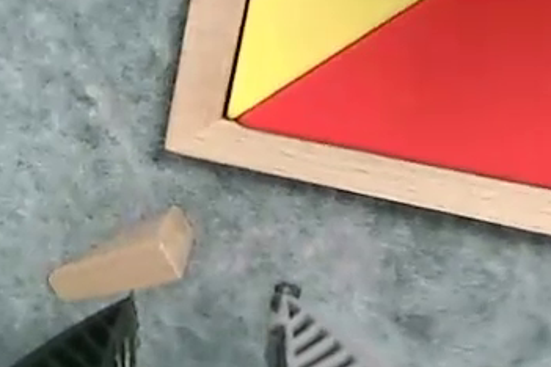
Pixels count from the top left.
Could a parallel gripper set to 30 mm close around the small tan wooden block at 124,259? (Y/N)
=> Y
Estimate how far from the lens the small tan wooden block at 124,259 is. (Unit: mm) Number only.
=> 153
